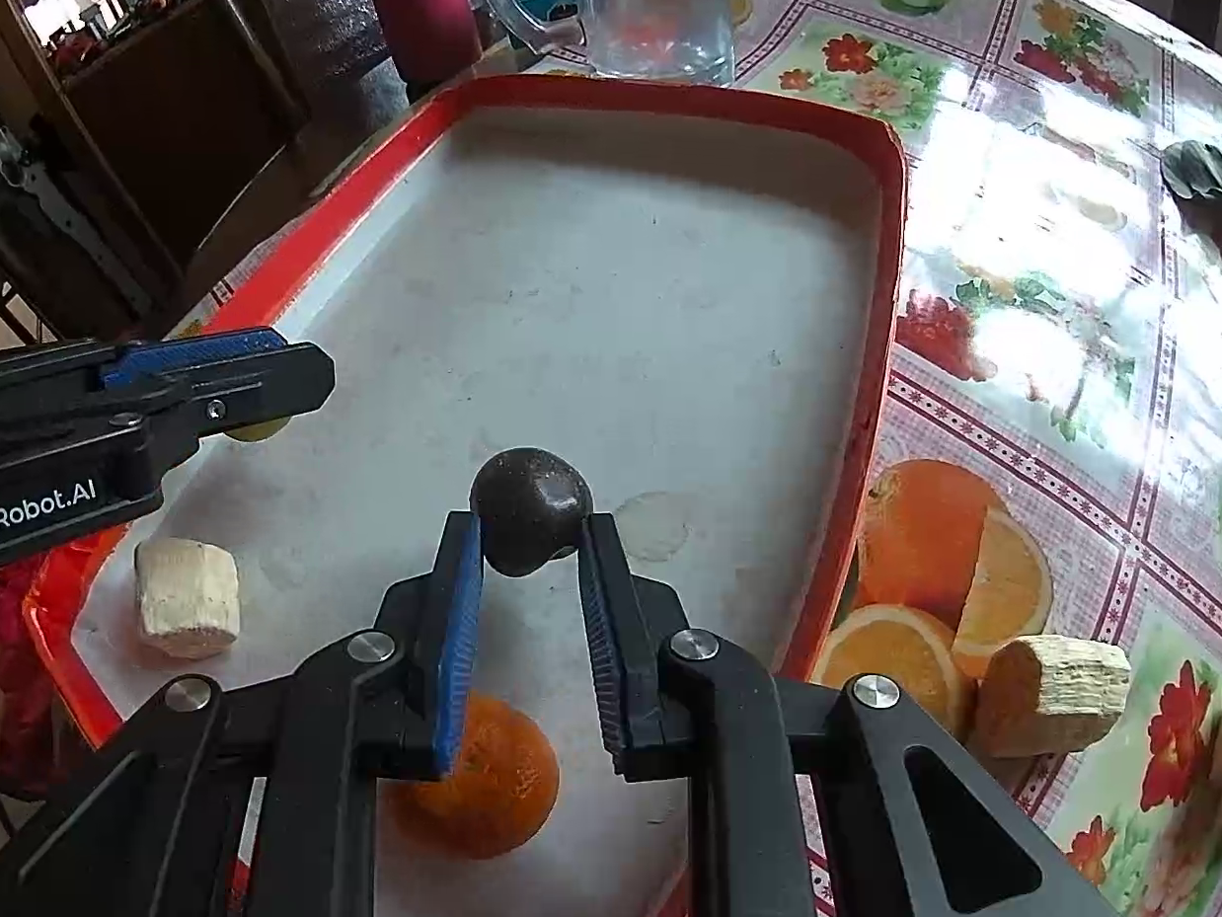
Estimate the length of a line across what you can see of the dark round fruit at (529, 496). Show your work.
True size ≈ 2.5 cm
Edges: (517, 448), (547, 562)
Size in the image = sqrt((547 - 517)^2 + (562 - 448)^2) = 118 px
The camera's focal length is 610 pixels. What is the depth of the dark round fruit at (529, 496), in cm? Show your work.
Distance from the camera = focal length * true size / size in the image = 610 * 2.5 / 118 = 12.9 cm
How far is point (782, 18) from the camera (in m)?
0.303
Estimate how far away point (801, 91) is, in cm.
26.8
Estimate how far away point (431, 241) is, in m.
0.245
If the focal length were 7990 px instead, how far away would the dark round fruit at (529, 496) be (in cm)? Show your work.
Distance from the camera = focal length * true size / size in the image = 7990 * 2.5 / 118 = 169.3 cm
